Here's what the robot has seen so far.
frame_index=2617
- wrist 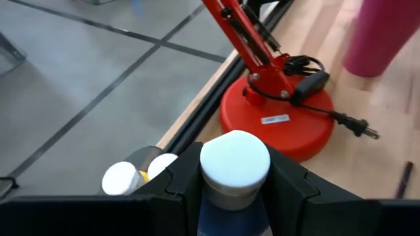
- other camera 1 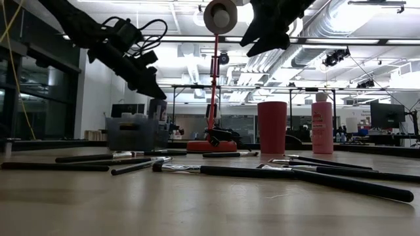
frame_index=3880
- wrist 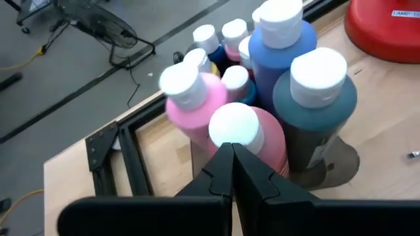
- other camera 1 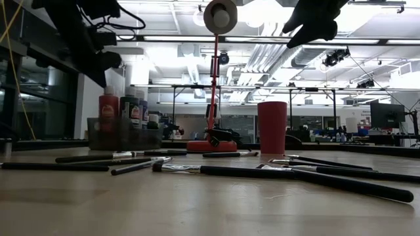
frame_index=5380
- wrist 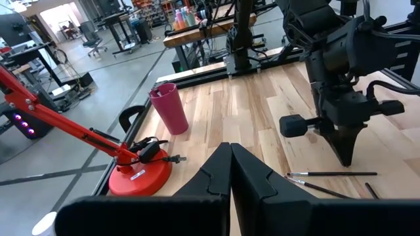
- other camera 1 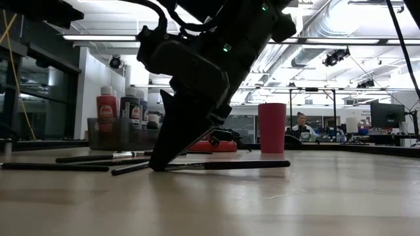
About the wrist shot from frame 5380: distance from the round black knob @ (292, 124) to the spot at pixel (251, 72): 452 mm
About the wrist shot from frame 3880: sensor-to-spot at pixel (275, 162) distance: 116 mm
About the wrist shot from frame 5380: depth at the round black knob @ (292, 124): 383 mm
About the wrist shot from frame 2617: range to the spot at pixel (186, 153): 93 mm
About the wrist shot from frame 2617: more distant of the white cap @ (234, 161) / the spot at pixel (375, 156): The spot at pixel (375, 156)
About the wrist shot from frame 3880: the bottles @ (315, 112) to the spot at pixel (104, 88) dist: 1756 mm
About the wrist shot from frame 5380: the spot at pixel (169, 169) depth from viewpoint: 485 mm
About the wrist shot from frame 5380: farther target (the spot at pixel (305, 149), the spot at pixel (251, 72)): The spot at pixel (251, 72)
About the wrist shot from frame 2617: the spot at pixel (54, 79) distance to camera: 1874 mm
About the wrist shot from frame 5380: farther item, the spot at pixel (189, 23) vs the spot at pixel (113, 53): The spot at pixel (113, 53)
